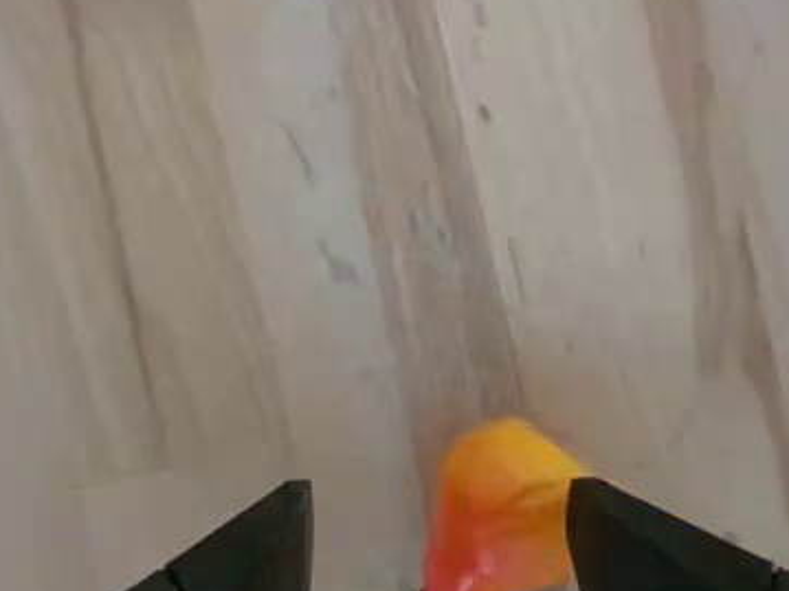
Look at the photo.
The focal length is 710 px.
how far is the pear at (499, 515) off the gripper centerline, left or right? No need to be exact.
0.01 m to the right

